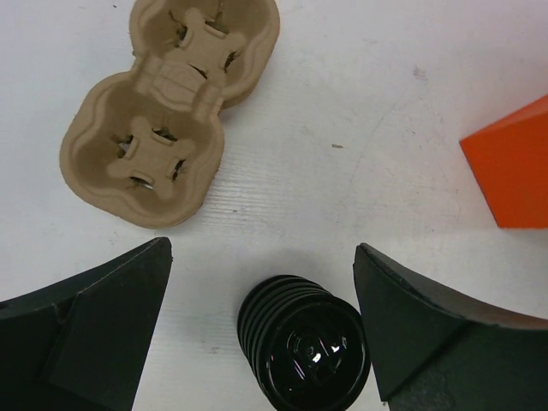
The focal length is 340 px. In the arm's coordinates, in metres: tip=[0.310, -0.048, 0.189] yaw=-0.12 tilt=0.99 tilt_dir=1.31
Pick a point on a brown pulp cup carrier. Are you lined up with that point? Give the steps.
Brown pulp cup carrier: at (143, 145)
Spot straight below the gripper: (231, 244)
Error right in the picture ≈ -0.077 m
Error up in the picture ≈ 0.082 m
Picture right, in the arm's axes = (cos(yaw), sin(yaw)) = (cos(-0.12), sin(-0.12)) = (0.993, -0.120)
Picture up, in the arm's axes = (-sin(yaw), cos(yaw)) = (0.120, 0.993)
Move = error right × picture right + error up × picture up = -0.077 × (0.993, -0.120) + 0.082 × (0.120, 0.993) = (-0.067, 0.091) m
New position = tip + move = (0.310, -0.048) + (-0.067, 0.091) = (0.243, 0.043) m
Distance to move = √((-0.067)² + 0.091²) = 0.113 m
Lined up (within 0.02 m)? 0.113 ≥ 0.02, so no
